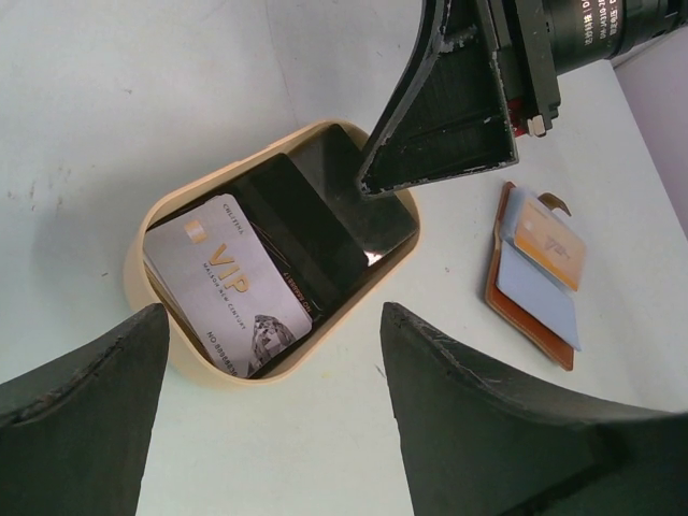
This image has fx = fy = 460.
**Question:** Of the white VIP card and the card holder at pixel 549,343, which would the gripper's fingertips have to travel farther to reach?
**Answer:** card holder

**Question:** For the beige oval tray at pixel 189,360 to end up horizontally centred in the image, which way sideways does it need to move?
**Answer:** right

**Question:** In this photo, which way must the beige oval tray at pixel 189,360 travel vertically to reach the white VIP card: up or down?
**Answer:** up

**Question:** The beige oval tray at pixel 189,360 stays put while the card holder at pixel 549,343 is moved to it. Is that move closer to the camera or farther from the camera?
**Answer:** closer

